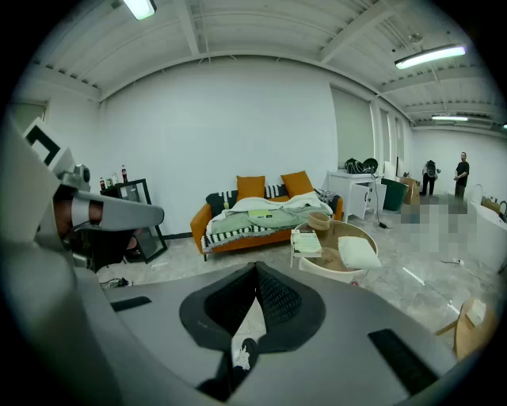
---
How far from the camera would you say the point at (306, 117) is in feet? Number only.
5.0
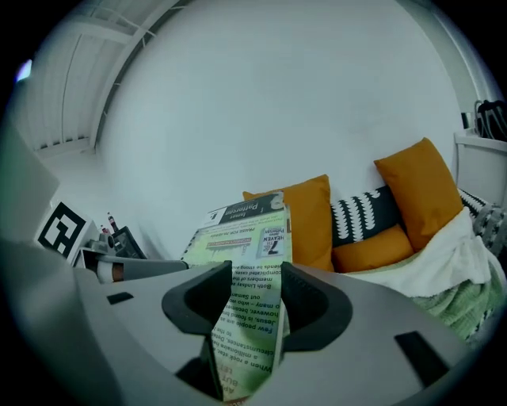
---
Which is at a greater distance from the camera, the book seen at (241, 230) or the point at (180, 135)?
point at (180, 135)
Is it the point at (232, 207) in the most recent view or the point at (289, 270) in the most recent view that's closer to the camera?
point at (289, 270) in the most recent view
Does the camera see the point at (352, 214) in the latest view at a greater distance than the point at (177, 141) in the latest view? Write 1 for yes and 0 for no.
0
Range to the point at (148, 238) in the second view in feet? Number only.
3.9
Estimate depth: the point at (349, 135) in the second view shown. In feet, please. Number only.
1.3
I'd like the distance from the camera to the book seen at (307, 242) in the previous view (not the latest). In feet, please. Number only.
2.3
